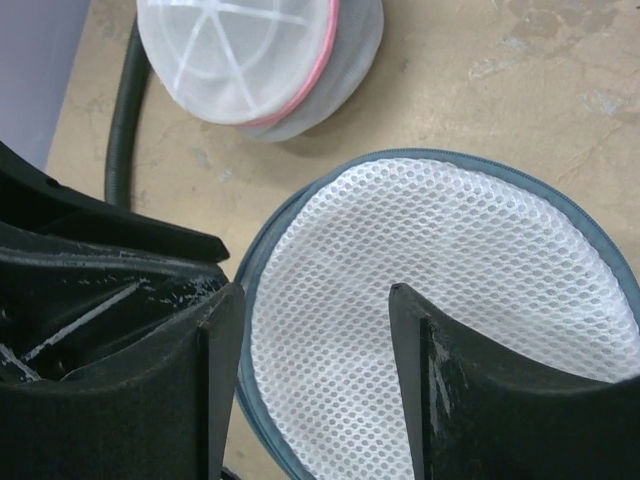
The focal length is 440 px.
Tell me whether point <313, 338> is closer to the camera than point <445, 54>. (Y/N)

Y

Depth to point <214, 215>, please. I need it in millimeters. Just the number.

421

Compute the depth of point <65, 370> in camera coordinates. I need it in millimeters. Just the number.

170

Next, the distance between point <313, 338> and point <445, 54>. I need it in millimeters. Just the number.

243

